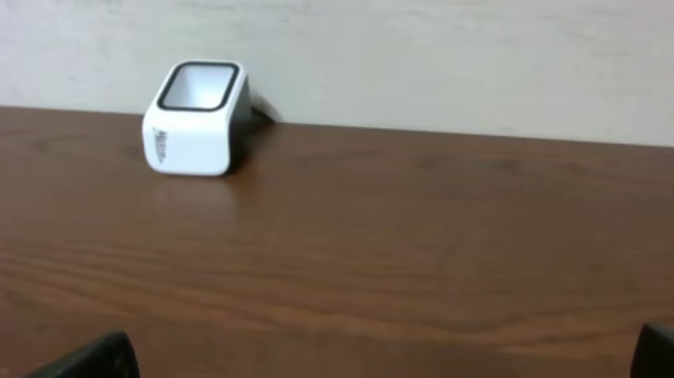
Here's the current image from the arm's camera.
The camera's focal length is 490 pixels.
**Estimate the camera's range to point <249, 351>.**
around 0.312 m

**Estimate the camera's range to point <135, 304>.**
around 0.351 m

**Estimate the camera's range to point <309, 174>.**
around 0.513 m

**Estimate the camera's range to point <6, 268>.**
around 0.392 m

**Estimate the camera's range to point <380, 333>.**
around 0.319 m

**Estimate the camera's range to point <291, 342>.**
around 0.316 m

